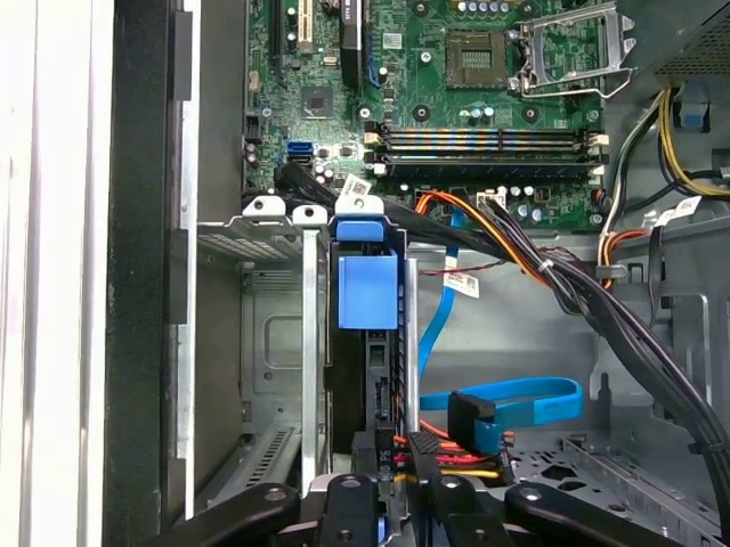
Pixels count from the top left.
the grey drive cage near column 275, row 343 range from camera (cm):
32
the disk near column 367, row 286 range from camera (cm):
16
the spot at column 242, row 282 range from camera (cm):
31
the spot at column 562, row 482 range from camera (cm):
25
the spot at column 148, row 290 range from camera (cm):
15
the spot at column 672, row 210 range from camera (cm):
24
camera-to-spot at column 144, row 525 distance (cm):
14
